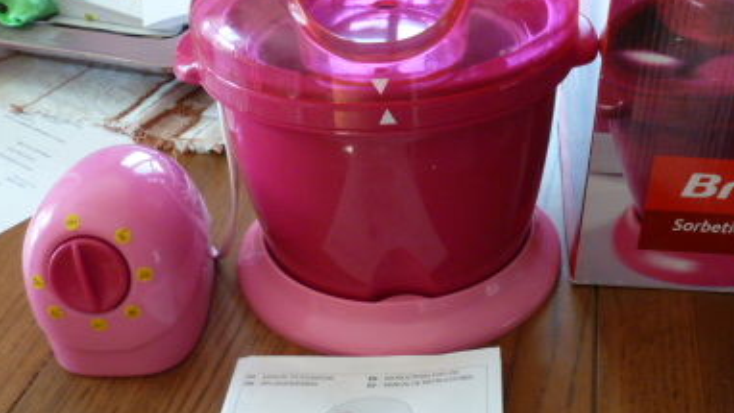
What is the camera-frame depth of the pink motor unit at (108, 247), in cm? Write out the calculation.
Edges: (120, 145), (120, 378)
Actual span across the line of sight ≈ 13.4 cm
Span in pixels = 378 − 145 = 233 px
Focal length ≈ 850 px
Depth = focal length × actual span ÷ span in pixels = 850 × 13.4 ÷ 233 = 48.9 cm
